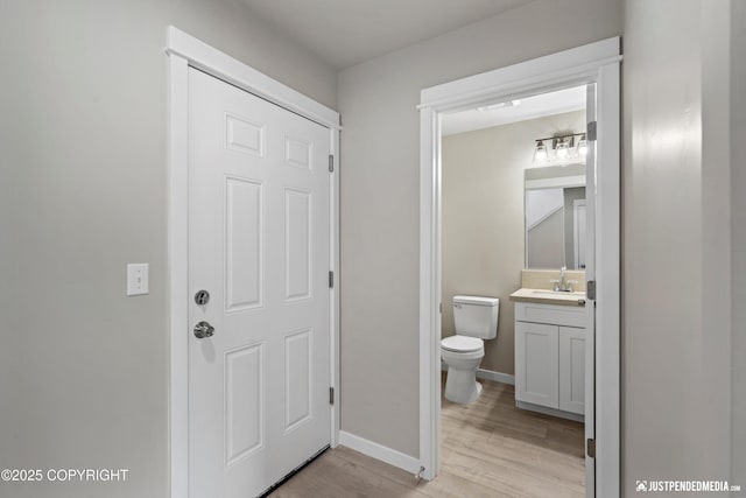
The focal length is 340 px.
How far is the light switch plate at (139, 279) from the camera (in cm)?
126.9
